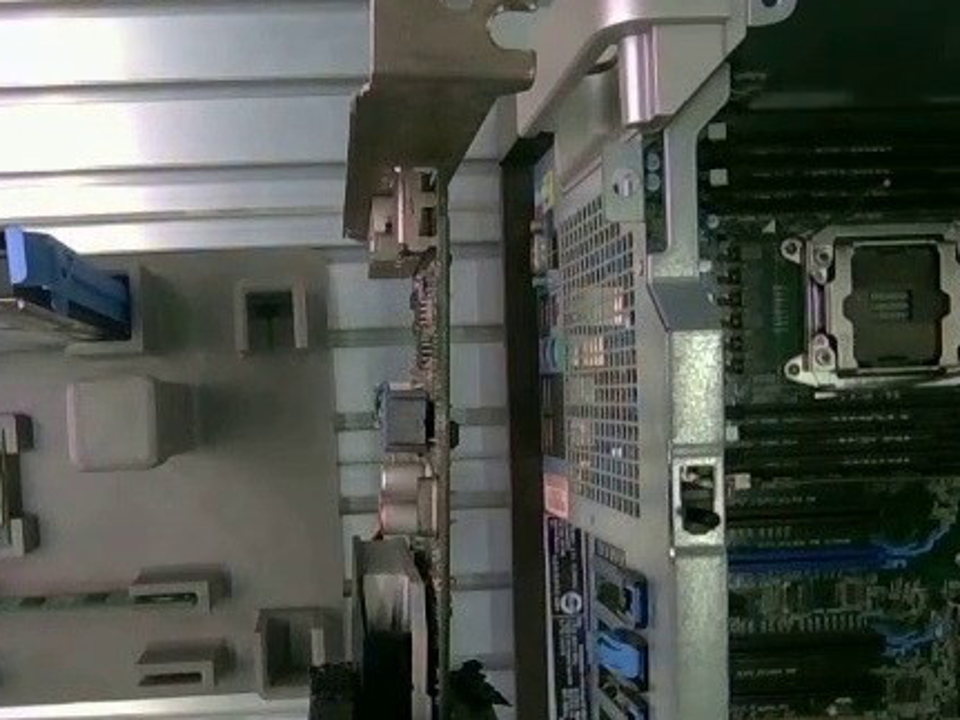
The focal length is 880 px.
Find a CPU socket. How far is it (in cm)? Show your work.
Pixel: (892, 290)
Opposite edges: (888, 226), (891, 384)
Span in the image = √((891 − 888)² + (384 − 226)²) = 158 px
True span ≈ 7.3 cm
Distance = focal length × true span / span in the image = 880 × 7.3 / 158 = 40.7 cm
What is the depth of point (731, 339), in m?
0.403
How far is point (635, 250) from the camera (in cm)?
27.6
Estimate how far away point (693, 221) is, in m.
0.267
